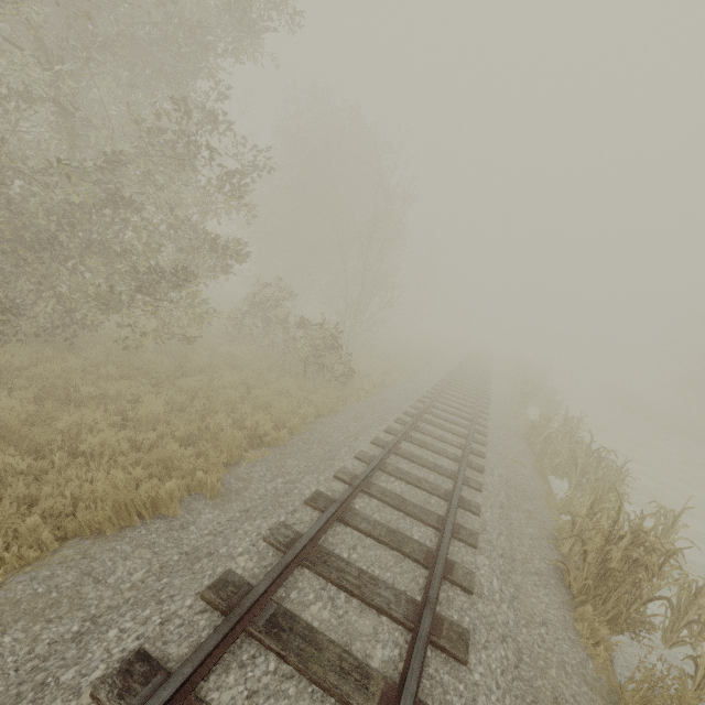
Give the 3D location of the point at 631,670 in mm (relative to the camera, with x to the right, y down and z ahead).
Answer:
(3955, 4501, 4992)

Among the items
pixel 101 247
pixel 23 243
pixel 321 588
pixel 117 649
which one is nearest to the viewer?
pixel 117 649

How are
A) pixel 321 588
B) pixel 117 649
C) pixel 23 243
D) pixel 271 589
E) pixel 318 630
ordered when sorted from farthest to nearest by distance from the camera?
pixel 23 243, pixel 321 588, pixel 271 589, pixel 318 630, pixel 117 649

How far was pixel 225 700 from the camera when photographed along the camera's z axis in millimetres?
2672

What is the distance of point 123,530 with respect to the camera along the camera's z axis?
13.6 feet

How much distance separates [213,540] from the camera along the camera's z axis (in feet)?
13.9

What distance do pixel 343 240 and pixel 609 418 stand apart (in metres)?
24.3

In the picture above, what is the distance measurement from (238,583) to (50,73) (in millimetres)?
10194

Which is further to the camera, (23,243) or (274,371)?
(274,371)

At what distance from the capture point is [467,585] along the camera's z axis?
14.6 ft

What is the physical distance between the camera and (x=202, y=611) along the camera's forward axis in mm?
3264

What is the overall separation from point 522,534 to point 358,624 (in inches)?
161

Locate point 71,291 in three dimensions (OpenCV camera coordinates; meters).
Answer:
(-6.71, -1.46, 8.40)

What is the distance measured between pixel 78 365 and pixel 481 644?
30.3ft

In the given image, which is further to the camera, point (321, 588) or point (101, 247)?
point (101, 247)

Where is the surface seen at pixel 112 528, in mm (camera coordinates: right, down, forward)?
(-2780, 2039, 4090)

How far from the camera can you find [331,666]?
10.0 ft

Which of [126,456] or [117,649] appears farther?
[126,456]

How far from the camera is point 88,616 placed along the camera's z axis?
122 inches

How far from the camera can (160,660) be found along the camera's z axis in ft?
9.05

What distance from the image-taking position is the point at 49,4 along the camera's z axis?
9.14 meters

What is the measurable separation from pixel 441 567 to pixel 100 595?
364cm

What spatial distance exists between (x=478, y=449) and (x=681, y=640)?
469cm
